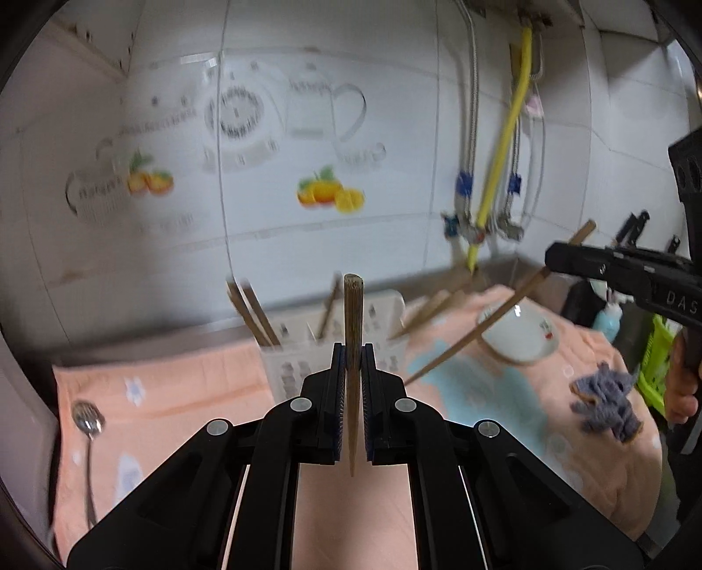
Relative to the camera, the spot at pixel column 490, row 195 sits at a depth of 45.3 cm.
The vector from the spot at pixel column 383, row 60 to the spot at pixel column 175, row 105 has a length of 28.5 cm.
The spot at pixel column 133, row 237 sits 25.6 cm from the camera.
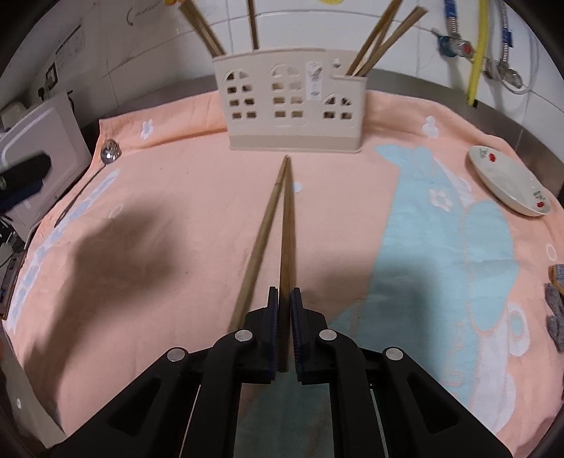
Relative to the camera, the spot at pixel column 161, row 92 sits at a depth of 31.0 cm.
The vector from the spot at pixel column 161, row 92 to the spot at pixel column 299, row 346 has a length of 47.6 cm.
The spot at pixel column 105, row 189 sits 28.1 cm from the camera.
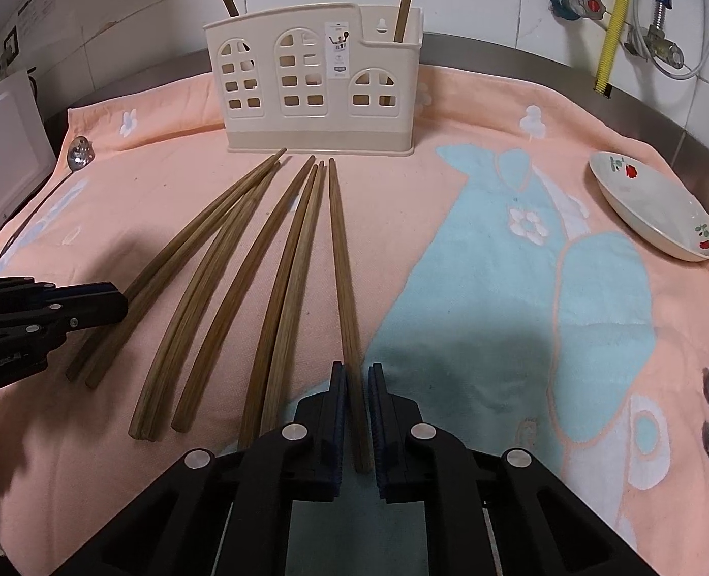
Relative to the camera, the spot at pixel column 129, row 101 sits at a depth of 31.7 cm.
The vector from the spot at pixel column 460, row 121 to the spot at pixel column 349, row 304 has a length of 28.8 cm.
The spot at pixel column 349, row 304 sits 15.2 cm from the camera.
